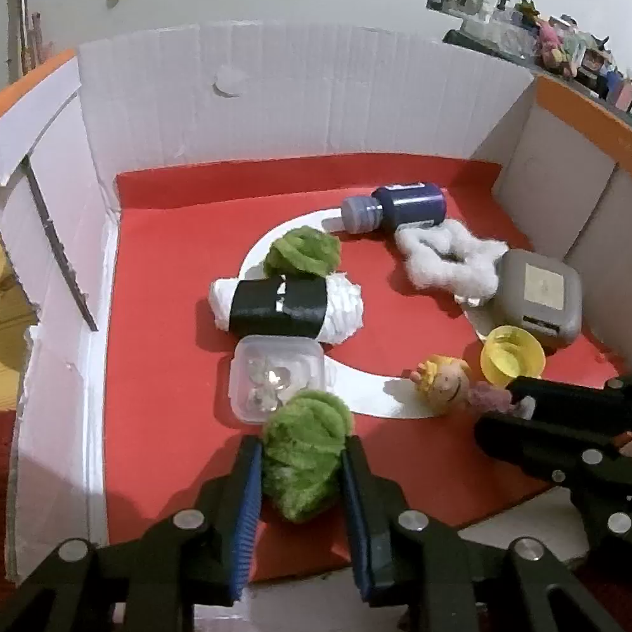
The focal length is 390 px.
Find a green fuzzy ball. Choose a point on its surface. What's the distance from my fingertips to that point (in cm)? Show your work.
Where the fingertips would meet: pixel (300, 450), depth ≈ 13.1 cm
Green fuzzy ball: pixel (308, 251), depth ≈ 15.8 cm
Forward = object depth − fingertip depth = 15.8 − 13.1 = 2.7 cm
Right of the fingertips ≈ 0.3 cm
Down from the fingertips ≈ -7.5 cm
Distance = √(forward² + right² + down²) = √(2.7² + 0.3² + (-7.5)²) = 8.0 cm
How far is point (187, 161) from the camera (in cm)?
18.7
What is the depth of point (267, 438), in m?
0.113
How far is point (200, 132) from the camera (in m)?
0.176
